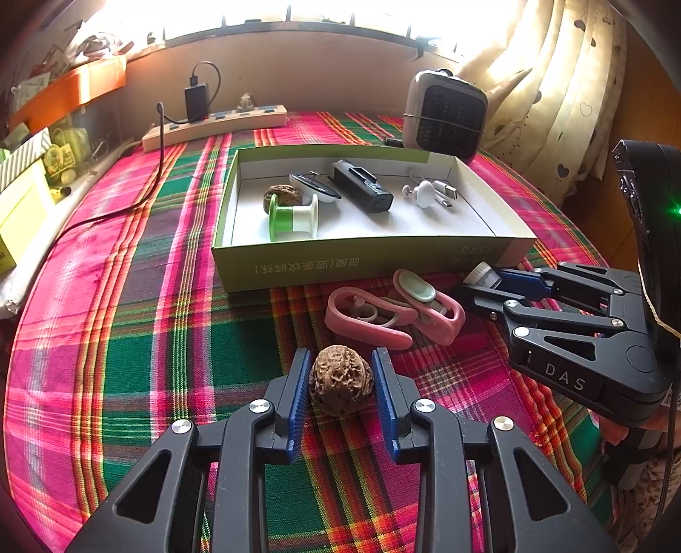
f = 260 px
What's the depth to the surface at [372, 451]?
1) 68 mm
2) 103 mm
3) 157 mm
2

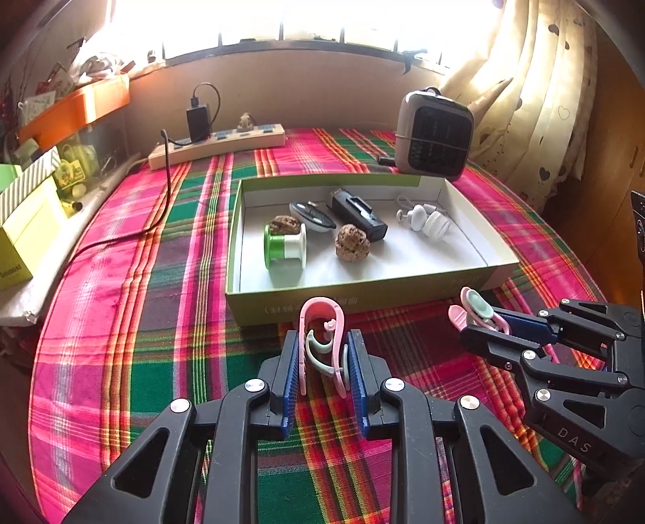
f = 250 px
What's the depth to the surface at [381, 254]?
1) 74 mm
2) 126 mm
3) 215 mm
3

